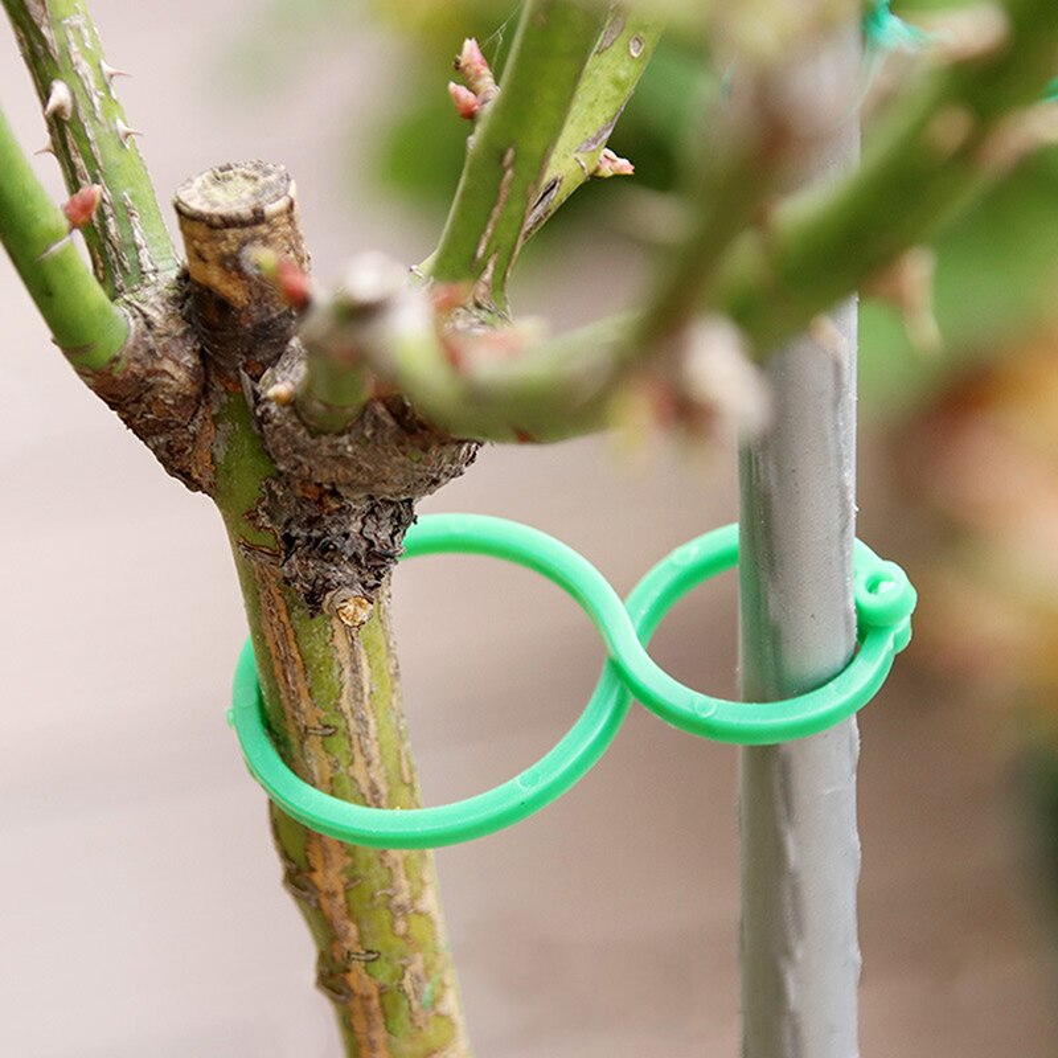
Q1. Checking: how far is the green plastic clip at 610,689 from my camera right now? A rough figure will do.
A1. Close to 0.19 m.

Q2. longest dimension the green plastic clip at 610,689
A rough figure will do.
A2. It's 0.05 m long.

